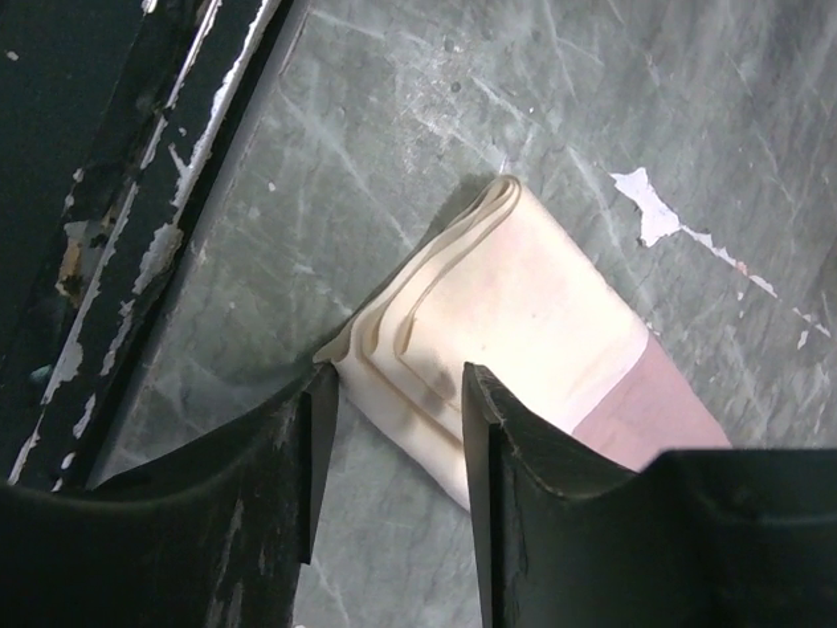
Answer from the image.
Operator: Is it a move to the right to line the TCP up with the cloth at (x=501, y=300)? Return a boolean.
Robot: true
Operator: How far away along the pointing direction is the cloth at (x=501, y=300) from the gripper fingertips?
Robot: 0.023 metres
